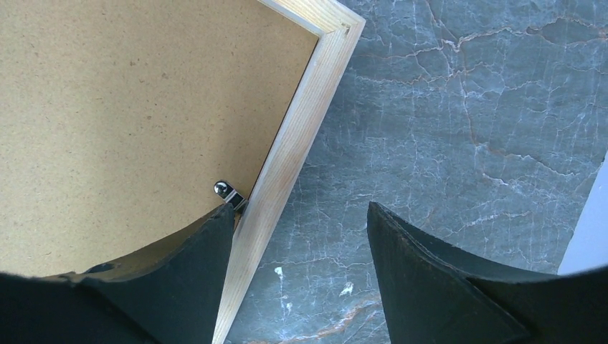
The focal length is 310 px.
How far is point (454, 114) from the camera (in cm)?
19.4
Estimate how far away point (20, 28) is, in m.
0.126
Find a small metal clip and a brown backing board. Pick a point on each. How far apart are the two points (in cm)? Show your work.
Small metal clip: at (224, 190), depth ≈ 16.1 cm
Brown backing board: at (148, 85), depth ≈ 14.3 cm
Gap in the image plane ≈ 5.8 cm
Depth gap = 16.1 − 14.3 = 1.8 cm
Distance = √(gap in the image plane² + depth gap²) = √(5.8² + 1.8²) = 6.1 cm
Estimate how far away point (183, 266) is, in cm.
8.6
